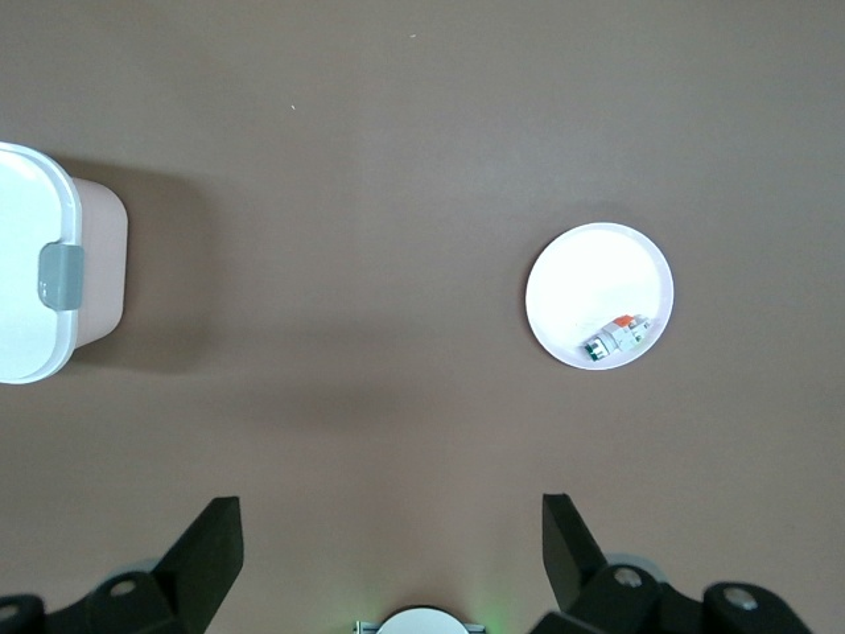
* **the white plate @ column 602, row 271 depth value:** 64.1 centimeters
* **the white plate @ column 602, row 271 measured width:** 18.4 centimeters
